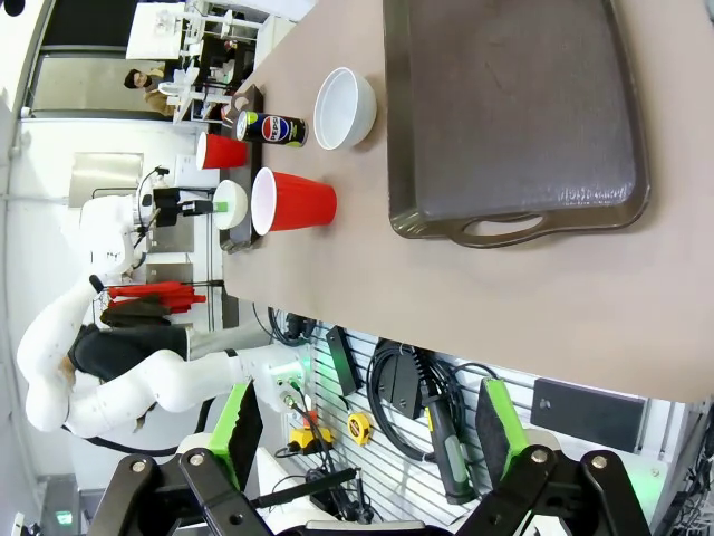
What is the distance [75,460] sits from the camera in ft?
10.588

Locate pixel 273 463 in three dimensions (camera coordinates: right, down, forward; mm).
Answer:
(-253, 564, 1114)

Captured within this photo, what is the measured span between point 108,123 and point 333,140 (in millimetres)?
3709

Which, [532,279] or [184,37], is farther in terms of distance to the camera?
[184,37]

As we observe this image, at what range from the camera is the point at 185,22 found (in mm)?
2325

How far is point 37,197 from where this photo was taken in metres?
2.864

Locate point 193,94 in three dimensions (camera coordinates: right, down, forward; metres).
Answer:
(-1.151, -1.273, 2.480)

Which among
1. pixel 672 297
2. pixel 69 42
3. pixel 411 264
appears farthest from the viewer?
pixel 69 42

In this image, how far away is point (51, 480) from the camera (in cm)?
308.0

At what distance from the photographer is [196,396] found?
88.6 cm

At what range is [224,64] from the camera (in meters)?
2.621

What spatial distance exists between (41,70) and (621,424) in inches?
178.66

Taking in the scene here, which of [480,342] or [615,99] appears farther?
[480,342]

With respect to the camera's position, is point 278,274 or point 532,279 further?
point 278,274

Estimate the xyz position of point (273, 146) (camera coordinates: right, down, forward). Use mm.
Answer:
(-178, -274, 815)

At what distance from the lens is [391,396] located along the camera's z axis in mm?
717

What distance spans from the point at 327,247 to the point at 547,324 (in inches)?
15.15

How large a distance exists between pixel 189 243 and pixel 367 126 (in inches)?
149.79

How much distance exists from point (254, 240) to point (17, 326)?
3674 millimetres

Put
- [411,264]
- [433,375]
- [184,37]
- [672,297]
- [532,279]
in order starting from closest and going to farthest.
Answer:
[672,297]
[532,279]
[411,264]
[433,375]
[184,37]

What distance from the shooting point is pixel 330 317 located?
0.626 m

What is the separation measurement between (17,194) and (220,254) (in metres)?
2.232

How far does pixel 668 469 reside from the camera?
31.2 cm
